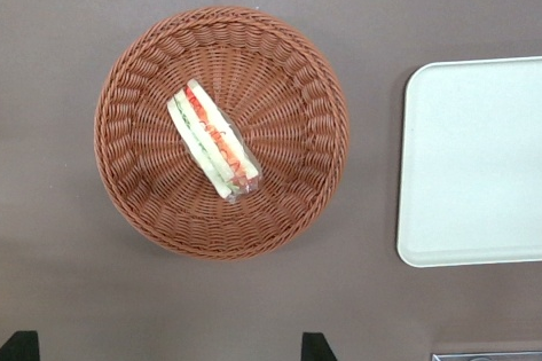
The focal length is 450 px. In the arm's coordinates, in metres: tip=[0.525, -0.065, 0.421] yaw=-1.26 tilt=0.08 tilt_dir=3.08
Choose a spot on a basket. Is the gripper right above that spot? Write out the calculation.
Basket: pixel (266, 76)
Spot straight below the gripper: (205, 158)
Offset right in the image ≈ 0.074 m
Offset up in the image ≈ 0.101 m
Image right, in the arm's axes = (cos(yaw), sin(yaw)) = (cos(-1.26), sin(-1.26)) = (0.306, -0.952)
Image up, in the arm's axes = (-sin(yaw), cos(yaw)) = (0.952, 0.306)
Move = offset right · image right + offset up · image up = 0.074 · (0.306, -0.952) + 0.101 · (0.952, 0.306) = (0.119, -0.040) m
New position = tip + move = (0.525, -0.065) + (0.119, -0.040) = (0.644, -0.105) m
Distance to move = √(0.119² + (-0.040)²) = 0.126 m
Lined up (within 0.02 m)? 0.126 ≥ 0.02, so no
